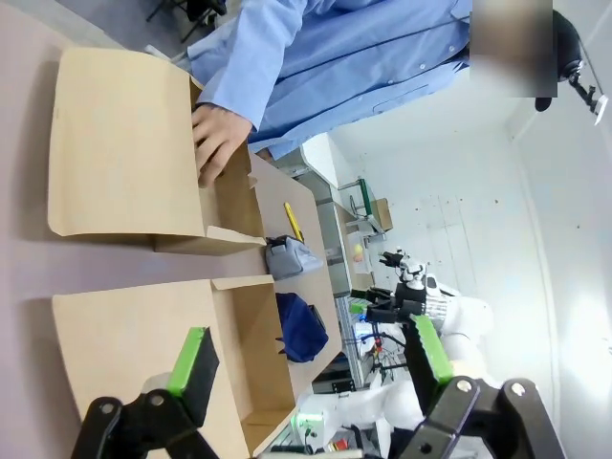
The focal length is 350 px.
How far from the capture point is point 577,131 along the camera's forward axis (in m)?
2.278

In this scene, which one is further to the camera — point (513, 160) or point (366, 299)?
point (513, 160)

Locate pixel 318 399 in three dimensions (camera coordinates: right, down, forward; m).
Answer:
(0.043, 0.538, 1.048)

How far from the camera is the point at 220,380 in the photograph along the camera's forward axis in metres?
0.370

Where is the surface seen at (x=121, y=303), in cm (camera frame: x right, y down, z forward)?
(-17.3, 6.5, 29.1)

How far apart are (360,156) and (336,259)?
2117mm

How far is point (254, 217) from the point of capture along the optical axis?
1.907ft

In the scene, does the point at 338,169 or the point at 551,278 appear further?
the point at 551,278

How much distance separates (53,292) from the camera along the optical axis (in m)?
0.270

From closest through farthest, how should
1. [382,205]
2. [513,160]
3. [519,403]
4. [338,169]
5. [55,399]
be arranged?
[519,403]
[55,399]
[338,169]
[382,205]
[513,160]

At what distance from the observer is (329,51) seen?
633mm

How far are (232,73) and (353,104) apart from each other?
0.373 metres

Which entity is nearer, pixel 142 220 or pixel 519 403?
pixel 519 403

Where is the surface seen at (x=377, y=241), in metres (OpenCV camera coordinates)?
(0.714, 0.068, 3.414)

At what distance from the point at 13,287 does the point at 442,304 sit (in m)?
0.762

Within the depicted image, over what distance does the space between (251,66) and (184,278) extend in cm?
32.3

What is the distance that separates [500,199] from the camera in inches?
134.39

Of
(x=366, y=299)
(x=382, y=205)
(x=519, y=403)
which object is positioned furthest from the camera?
(x=382, y=205)

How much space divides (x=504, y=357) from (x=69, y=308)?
13.004 feet

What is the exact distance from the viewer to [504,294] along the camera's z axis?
10.717 ft

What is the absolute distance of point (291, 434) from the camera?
3.077 ft

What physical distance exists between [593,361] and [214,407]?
3500 millimetres

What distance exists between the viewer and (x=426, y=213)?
3673 millimetres
